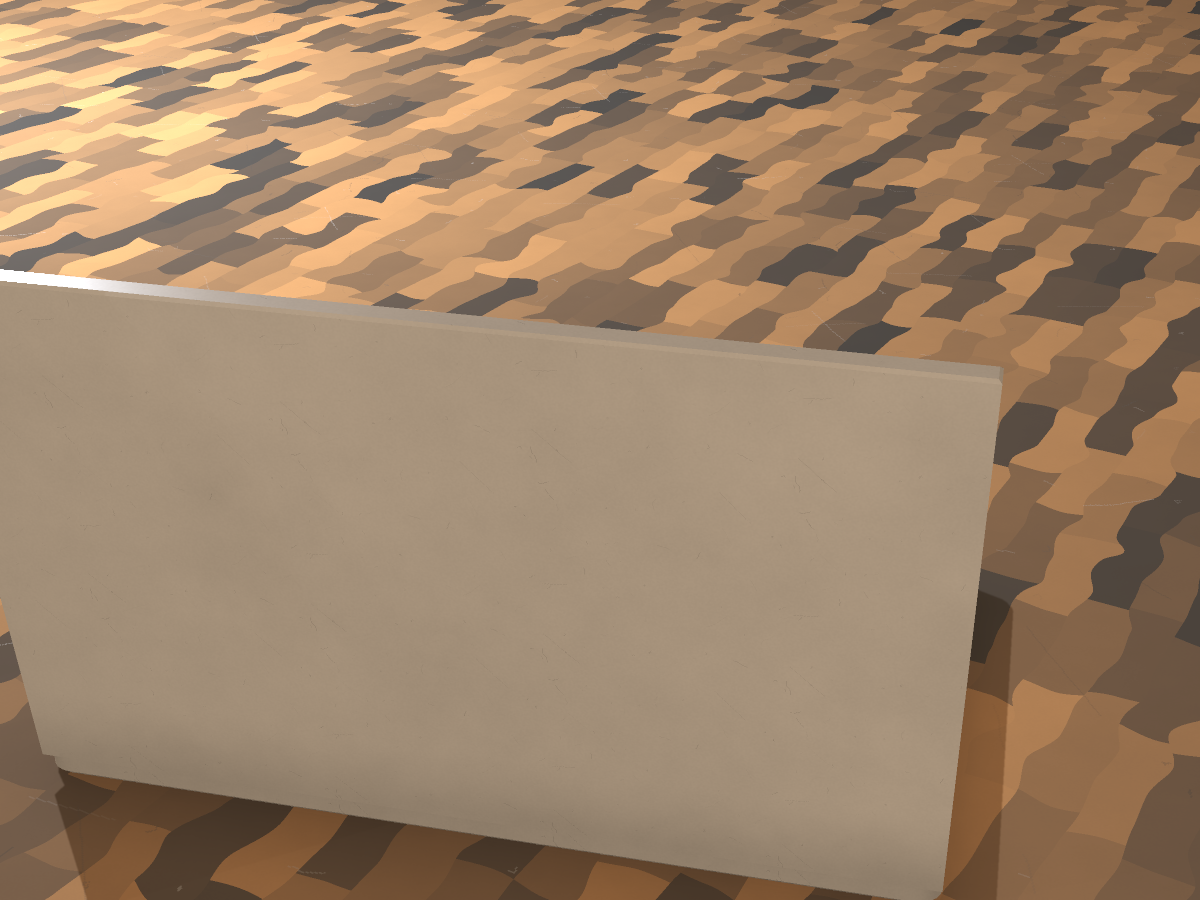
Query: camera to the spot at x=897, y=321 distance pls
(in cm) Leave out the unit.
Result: 102.5
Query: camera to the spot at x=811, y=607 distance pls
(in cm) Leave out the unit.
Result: 52.7
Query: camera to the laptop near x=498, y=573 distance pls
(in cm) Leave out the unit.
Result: 54.7
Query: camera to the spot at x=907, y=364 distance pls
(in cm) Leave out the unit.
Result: 47.9
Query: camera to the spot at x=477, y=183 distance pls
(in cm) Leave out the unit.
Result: 123.5
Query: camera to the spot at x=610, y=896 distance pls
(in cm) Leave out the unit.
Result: 59.0
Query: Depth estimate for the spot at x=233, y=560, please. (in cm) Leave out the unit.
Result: 56.8
